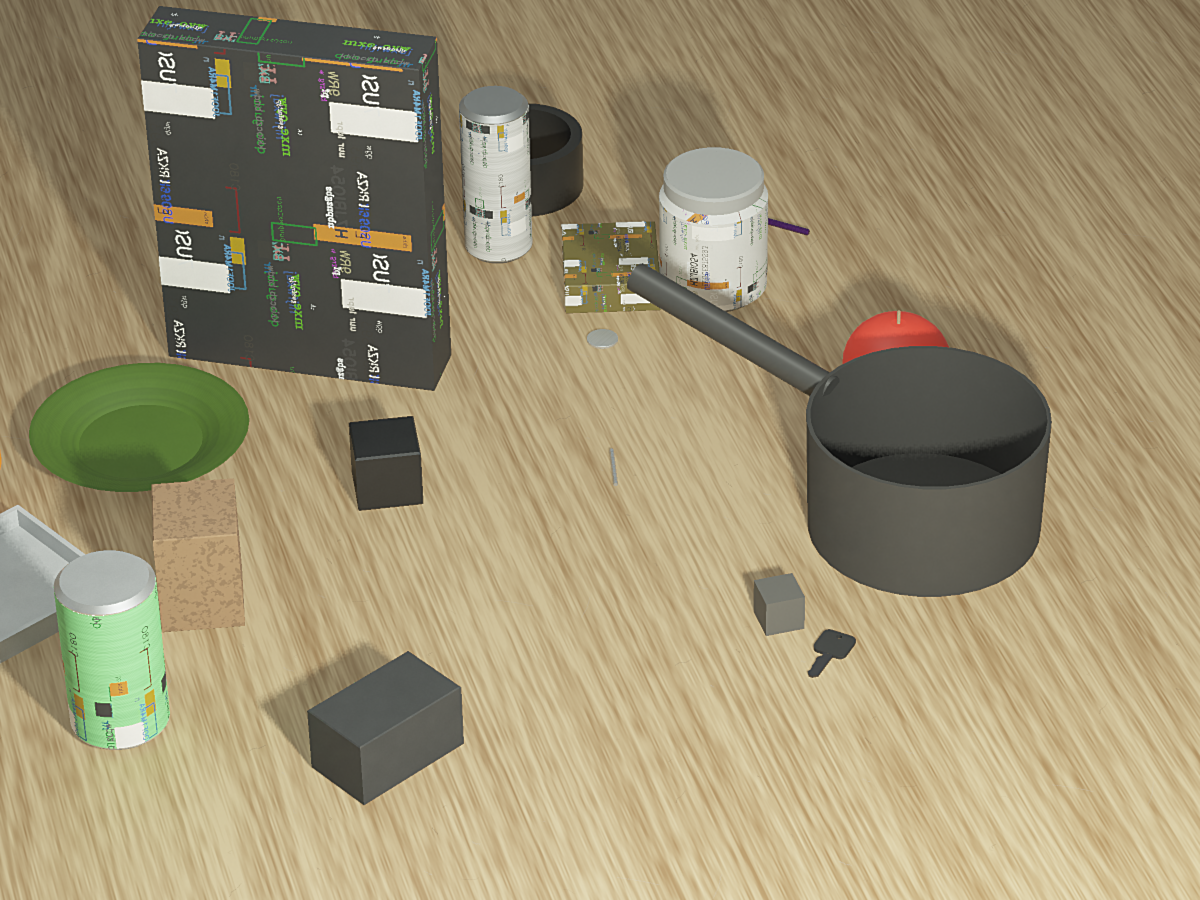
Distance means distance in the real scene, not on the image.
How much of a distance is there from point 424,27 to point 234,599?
0.82m

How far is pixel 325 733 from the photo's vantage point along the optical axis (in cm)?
250.7

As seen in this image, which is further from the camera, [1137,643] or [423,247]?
[423,247]

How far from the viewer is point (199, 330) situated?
9.514 ft

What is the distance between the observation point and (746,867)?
2.46m

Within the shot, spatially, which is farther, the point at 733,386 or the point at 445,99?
the point at 445,99

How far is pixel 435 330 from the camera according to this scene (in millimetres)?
2860

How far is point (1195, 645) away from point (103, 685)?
0.74 meters

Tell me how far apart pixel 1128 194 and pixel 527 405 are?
0.55m

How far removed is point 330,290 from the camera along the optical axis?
112.15 inches

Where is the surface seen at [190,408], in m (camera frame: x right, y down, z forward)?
(-0.302, -0.031, 2.858)

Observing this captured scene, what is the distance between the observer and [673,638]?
8.674ft

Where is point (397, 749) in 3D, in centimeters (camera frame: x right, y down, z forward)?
(-13.1, 19.4, 250.9)

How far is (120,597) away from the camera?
249.3 cm

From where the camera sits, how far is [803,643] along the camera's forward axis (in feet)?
8.65

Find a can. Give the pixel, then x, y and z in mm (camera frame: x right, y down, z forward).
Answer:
(112,649), at (-315, 129, 2503)

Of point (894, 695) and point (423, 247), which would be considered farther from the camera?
point (423, 247)

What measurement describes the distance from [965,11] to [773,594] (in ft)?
2.81
